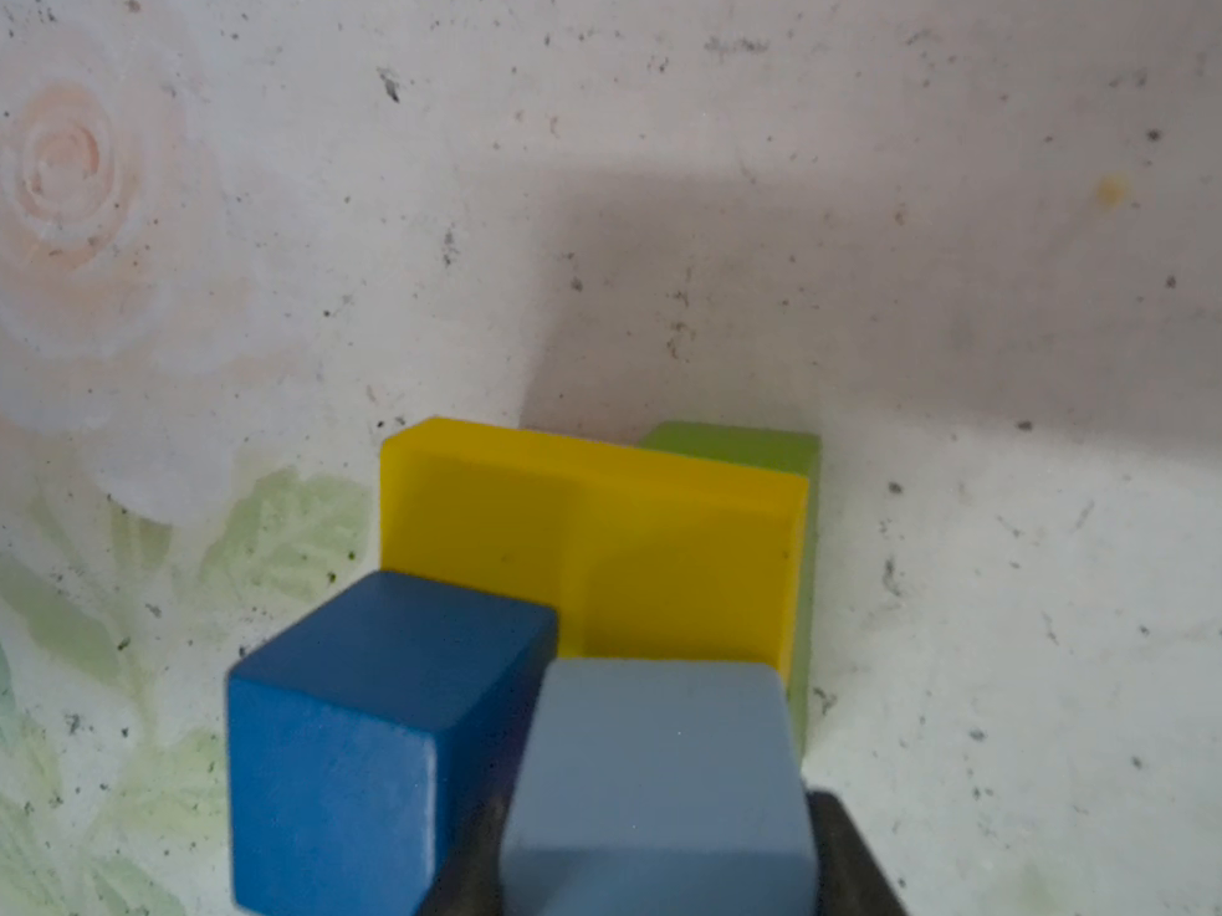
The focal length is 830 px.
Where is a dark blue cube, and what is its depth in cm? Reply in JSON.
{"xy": [376, 750], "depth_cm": 9.1}
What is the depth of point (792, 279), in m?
0.144
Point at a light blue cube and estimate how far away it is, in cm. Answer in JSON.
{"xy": [655, 762], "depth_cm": 8.3}
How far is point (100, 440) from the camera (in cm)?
19.7
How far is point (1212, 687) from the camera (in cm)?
13.4
